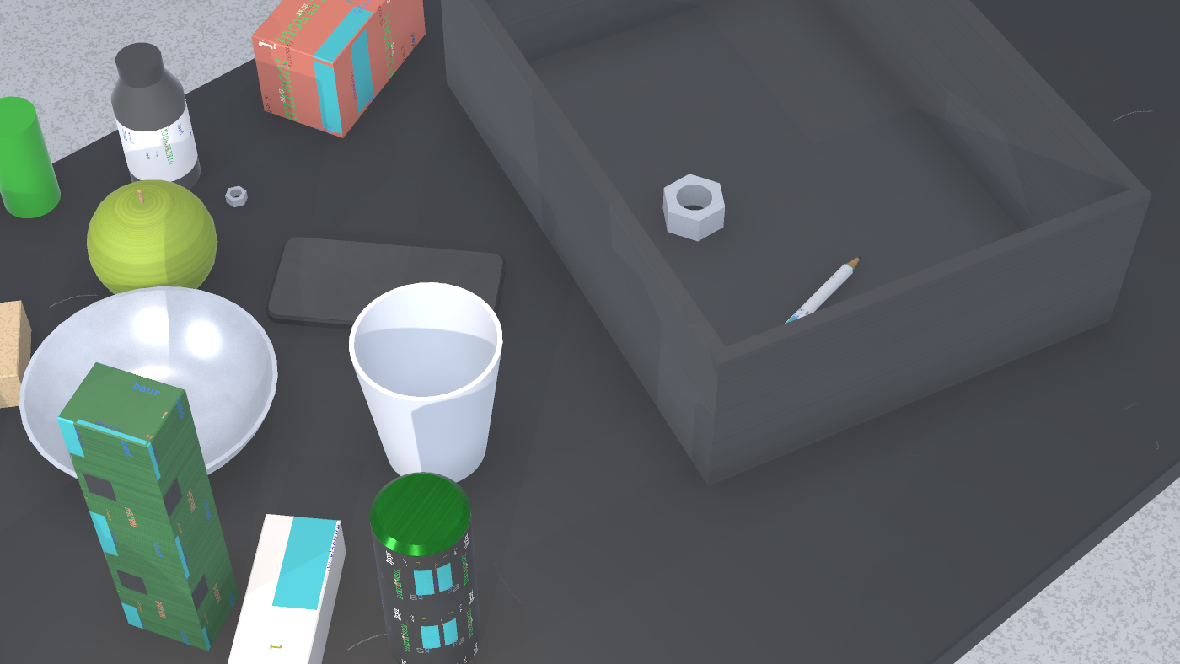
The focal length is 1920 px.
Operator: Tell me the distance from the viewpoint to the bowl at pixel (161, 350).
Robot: 4.0 feet.
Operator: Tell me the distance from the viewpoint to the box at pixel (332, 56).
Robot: 4.3 feet.
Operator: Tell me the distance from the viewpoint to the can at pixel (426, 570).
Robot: 3.3 feet.
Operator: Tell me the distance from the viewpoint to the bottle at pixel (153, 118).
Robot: 4.2 feet.
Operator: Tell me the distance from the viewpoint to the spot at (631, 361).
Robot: 4.0 feet.
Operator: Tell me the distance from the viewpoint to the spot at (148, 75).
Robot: 4.1 feet.
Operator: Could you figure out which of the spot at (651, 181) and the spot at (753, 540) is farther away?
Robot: The spot at (651, 181).
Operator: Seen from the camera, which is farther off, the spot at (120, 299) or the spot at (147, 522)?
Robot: The spot at (120, 299).
